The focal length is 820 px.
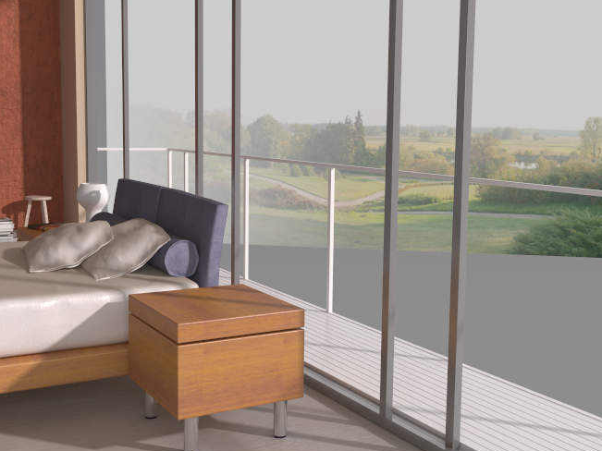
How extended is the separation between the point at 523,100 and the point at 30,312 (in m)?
21.2

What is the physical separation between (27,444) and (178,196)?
159 cm

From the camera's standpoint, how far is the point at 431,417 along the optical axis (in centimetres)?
358

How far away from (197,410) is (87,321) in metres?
0.79

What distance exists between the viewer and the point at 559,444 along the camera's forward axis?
3.26 meters

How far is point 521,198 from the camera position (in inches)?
924

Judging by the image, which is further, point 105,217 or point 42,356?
point 105,217

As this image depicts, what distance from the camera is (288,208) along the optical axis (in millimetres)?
24804

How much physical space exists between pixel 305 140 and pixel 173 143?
4077 mm

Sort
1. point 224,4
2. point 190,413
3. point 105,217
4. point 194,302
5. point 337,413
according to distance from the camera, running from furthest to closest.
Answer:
1. point 224,4
2. point 105,217
3. point 337,413
4. point 194,302
5. point 190,413

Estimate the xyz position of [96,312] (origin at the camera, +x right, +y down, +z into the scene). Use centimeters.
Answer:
(-92, 40, 380)

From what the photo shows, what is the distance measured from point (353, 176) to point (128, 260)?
66.7 feet

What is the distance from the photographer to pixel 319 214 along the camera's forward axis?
24647mm

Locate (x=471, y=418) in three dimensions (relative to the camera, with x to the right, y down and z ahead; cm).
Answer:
(75, 85, 356)

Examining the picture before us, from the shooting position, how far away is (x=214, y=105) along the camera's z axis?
81.6 ft

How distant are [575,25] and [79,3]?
59.9 feet

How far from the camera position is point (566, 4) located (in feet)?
74.1

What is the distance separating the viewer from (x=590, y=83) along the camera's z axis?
22714 millimetres

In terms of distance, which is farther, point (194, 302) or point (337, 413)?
point (337, 413)

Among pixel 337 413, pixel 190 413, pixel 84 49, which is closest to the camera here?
pixel 190 413

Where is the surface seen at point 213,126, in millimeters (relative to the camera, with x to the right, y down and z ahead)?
(-2630, -2997, 24949)

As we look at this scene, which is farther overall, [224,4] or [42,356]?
[224,4]

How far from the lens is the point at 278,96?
24.5 meters
